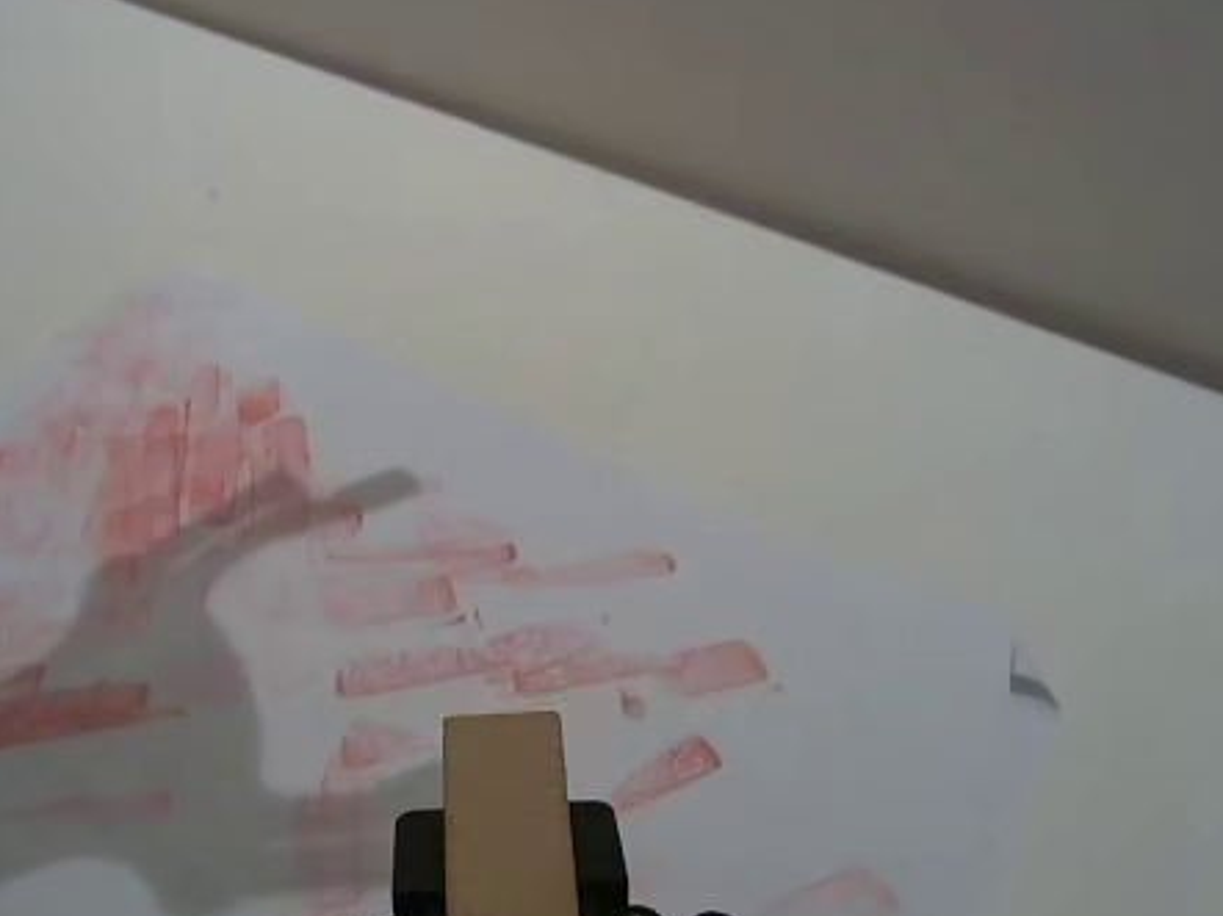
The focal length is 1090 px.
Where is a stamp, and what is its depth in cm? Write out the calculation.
Location: (507, 812)
Endpoints: (444, 891), (576, 885)
Apparent size = √((576 - 444)² + (891 - 885)²) = 132 px
Physical size ≈ 1.8 cm
Distance = focal length × physical size / apparent size = 1090 × 1.8 / 132 = 14.9 cm
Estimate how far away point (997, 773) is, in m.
0.227
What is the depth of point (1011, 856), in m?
0.215
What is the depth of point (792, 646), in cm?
25.0
